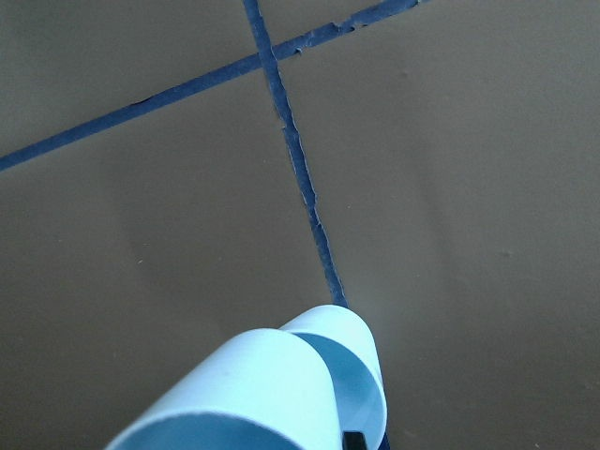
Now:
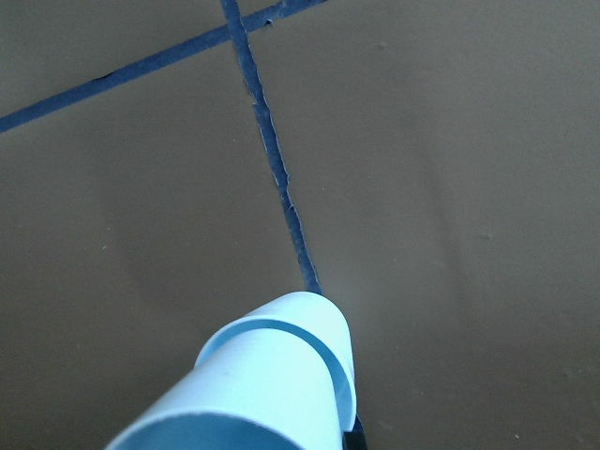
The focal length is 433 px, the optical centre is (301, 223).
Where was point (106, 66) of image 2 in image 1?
[144, 91]
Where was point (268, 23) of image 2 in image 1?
[297, 52]
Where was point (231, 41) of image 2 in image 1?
[261, 69]
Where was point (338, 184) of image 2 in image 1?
[364, 202]
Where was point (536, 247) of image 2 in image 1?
[554, 264]
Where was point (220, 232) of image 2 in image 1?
[251, 247]
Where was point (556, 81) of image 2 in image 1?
[572, 106]
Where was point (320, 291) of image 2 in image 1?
[346, 304]
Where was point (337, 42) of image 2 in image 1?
[363, 70]
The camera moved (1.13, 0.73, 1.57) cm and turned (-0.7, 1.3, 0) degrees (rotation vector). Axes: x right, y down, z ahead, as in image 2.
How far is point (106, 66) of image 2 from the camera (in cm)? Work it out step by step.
Same point in image 1: (144, 91)
Lens distortion: small
With the camera's turn undone = (144, 91) rotated by (0.7, -1.3, 0) degrees = (132, 84)
Disparity in x = 132 - 106 = 26 px
Pixels from centre = 132 - 301 = -169 px
Depth = (focal length * move right - pixels from centre * move ahead) / disparity = (433 * 1.13 - (-169) * 1.57) / 26 = (489.29 - (-265.33)) / 26 = 754.62 / 26 = 29.0 cm
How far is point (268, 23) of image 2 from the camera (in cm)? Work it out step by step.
Same point in image 1: (297, 52)
Lens distortion: small
With the camera's turn undone = (297, 52) rotated by (0.7, -1.3, 0) degrees = (287, 46)
Disparity in y = 46 - 23 = 23 px
Pixels from centre = 46 - 223 = -177 px
Depth = (focal length * move down - pixels from centre * move ahead) / disparity = (433 * 0.73 - (-177) * 1.57) / 23 = (316.09 - (-277.89)) / 23 = 593.98 / 23 = 25.8 cm
